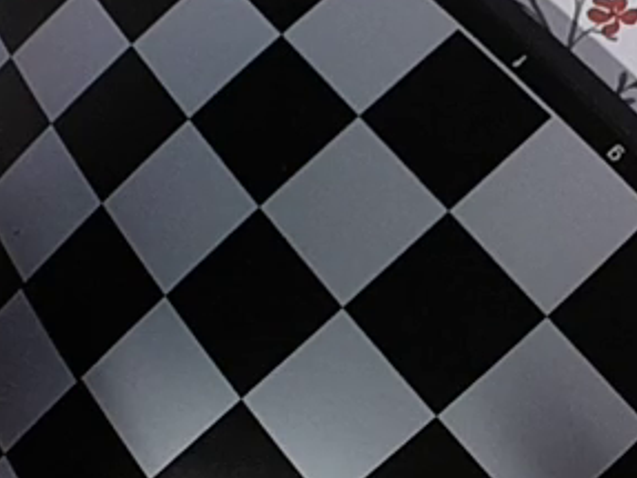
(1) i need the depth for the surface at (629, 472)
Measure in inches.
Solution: 5.6 in
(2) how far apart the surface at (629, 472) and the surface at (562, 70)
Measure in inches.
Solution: 3.5 in
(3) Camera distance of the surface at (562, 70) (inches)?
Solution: 6.4 in
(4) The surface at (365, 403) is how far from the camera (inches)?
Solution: 6.4 in
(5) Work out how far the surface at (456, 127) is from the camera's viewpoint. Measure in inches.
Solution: 6.6 in
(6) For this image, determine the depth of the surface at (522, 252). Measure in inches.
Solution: 6.2 in
